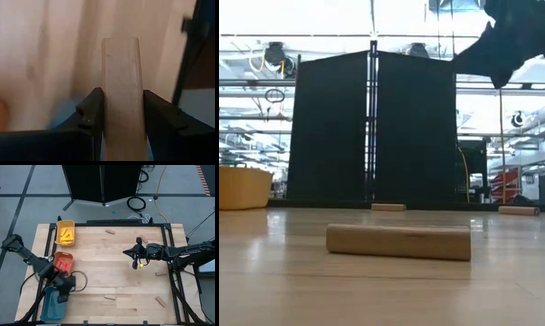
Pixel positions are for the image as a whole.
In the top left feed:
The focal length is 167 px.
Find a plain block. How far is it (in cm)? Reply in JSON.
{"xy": [121, 99], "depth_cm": 9.5}
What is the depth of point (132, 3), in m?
0.241
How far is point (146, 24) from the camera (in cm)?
25.5
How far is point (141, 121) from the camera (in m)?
0.091
